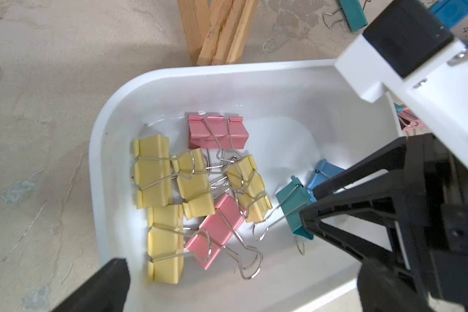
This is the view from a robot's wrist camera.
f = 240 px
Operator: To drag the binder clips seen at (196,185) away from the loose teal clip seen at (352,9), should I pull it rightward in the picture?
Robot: no
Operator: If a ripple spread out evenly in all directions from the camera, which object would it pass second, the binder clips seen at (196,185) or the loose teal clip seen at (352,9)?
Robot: the loose teal clip
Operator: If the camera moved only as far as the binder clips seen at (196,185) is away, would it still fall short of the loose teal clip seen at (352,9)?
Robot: yes
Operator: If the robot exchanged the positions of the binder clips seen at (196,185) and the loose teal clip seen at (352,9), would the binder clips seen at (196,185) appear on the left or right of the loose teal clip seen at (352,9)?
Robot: right
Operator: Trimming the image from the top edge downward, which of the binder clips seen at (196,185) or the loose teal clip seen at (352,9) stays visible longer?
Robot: the binder clips
